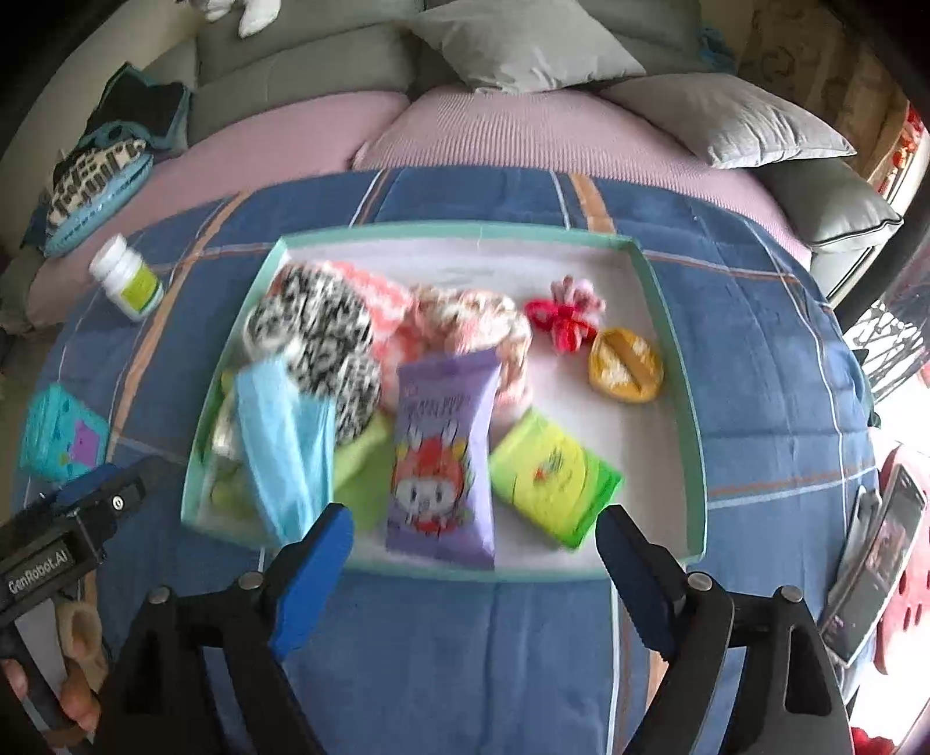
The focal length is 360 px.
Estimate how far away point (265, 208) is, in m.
0.313
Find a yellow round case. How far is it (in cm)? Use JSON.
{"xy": [625, 366], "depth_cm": 19.7}
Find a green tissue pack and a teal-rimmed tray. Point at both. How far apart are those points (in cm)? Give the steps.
Green tissue pack: at (553, 475), depth ≈ 16.5 cm
Teal-rimmed tray: at (681, 403), depth ≈ 18.4 cm
Difference across the image ≈ 9.2 cm
Depth difference = 18.4 − 16.5 = 1.9 cm
Total distance = √(difference across the image² + depth difference²) = √(9.2² + 1.9²) = 9.4 cm
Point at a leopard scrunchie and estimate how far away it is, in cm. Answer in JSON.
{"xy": [320, 330], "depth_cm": 17.1}
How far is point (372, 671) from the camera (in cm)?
14.3
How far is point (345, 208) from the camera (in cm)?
29.9
